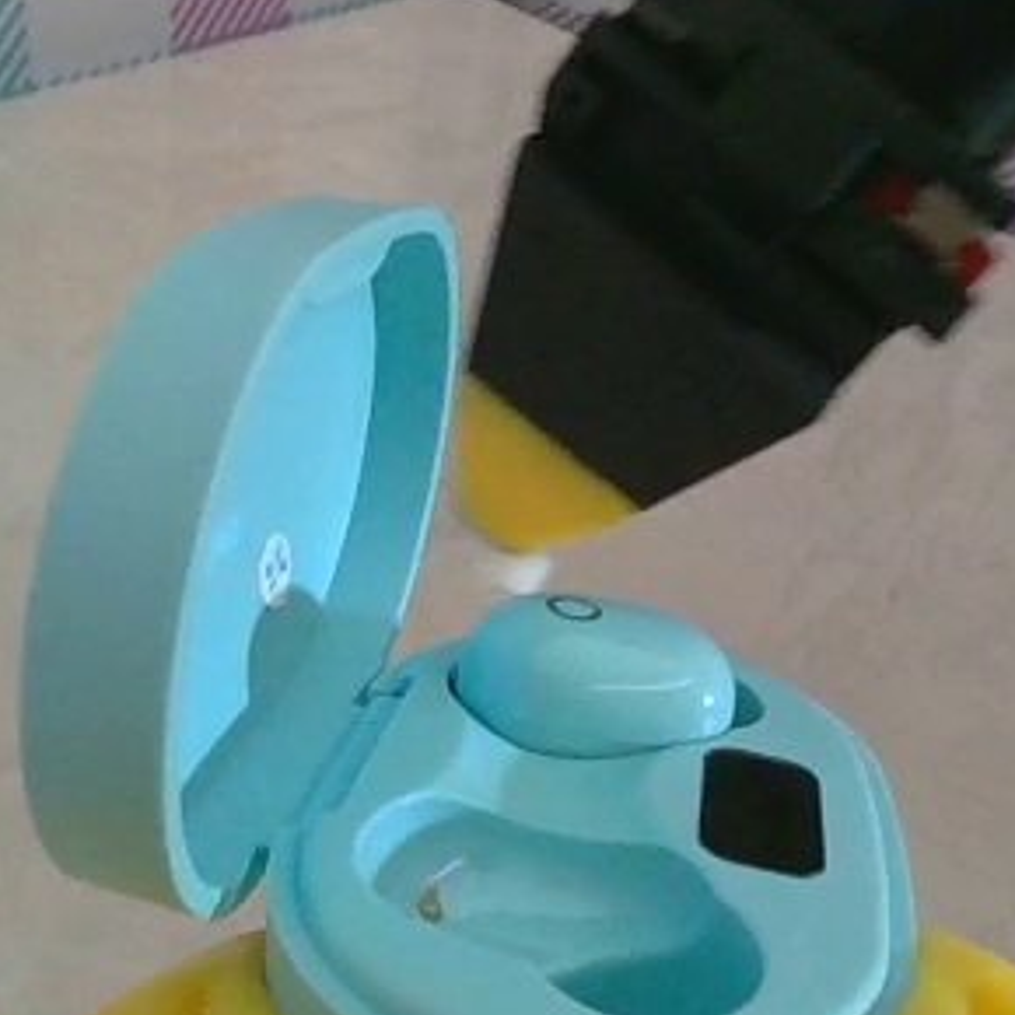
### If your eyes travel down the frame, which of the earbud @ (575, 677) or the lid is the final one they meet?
The earbud

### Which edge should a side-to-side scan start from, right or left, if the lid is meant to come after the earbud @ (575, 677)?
Right

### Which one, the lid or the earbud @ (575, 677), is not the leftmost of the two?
The earbud

